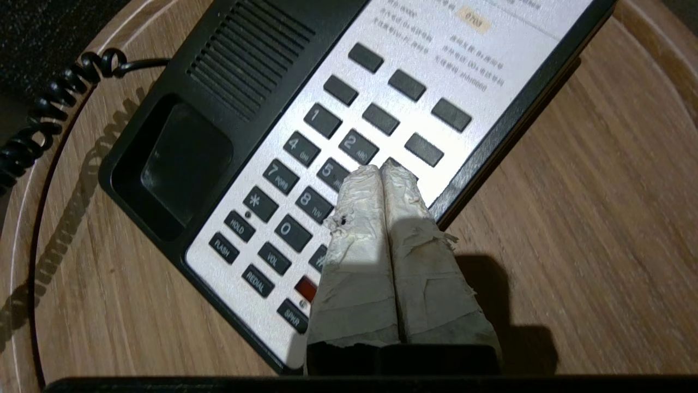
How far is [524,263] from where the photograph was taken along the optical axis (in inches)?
6.77

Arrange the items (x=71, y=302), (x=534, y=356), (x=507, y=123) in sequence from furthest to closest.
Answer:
(x=71, y=302) → (x=534, y=356) → (x=507, y=123)

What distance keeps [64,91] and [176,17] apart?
89mm

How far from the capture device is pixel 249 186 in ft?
0.530

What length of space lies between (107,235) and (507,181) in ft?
0.764

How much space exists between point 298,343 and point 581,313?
0.436 ft

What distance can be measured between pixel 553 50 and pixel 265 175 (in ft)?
0.422

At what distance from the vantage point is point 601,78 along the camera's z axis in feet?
0.583

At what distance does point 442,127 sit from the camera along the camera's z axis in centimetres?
14.2

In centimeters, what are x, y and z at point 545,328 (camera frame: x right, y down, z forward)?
(9.5, 6.3, 16.6)

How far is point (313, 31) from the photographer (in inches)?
6.31

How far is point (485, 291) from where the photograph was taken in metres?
0.174

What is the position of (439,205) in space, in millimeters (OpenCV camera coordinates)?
(36, 3, 139)

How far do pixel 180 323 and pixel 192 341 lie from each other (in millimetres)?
12

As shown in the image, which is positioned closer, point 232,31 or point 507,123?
point 507,123

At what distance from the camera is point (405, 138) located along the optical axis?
0.145 meters

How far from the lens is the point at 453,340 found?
0.219 feet

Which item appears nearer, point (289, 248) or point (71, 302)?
point (289, 248)

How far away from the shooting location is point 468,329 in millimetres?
69

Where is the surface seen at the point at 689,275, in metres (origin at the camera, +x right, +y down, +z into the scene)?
(0.155, 0.036, 0.157)

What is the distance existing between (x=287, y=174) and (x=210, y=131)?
5.3 centimetres

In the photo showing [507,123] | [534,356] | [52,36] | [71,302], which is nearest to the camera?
[507,123]

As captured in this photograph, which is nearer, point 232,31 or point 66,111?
point 232,31
